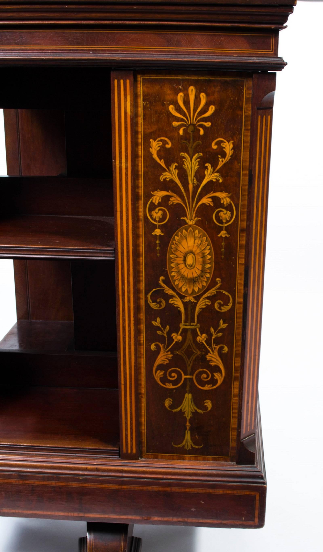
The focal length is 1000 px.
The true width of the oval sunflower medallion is 7 cm.
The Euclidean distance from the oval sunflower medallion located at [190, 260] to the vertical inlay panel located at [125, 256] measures 9 cm.
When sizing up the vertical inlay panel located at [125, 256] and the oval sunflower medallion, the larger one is the vertical inlay panel.
